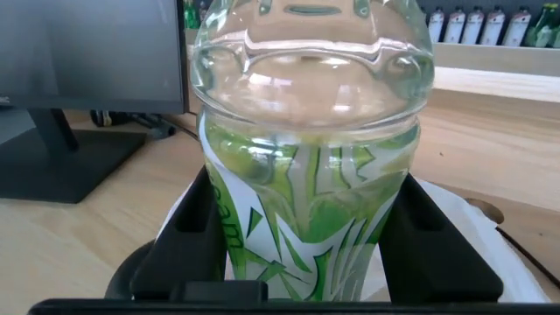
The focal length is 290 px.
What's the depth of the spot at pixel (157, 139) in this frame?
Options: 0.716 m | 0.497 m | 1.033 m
0.497 m
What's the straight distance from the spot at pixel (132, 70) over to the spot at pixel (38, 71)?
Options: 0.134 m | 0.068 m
0.134 m
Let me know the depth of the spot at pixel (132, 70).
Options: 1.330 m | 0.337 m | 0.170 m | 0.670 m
0.337 m
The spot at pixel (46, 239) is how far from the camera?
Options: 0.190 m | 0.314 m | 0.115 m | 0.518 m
0.314 m
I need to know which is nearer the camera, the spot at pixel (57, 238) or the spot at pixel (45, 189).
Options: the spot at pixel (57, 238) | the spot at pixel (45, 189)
the spot at pixel (57, 238)
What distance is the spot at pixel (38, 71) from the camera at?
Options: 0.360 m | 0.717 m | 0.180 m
0.360 m
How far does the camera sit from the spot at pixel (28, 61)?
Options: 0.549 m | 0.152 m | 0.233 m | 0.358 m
0.358 m
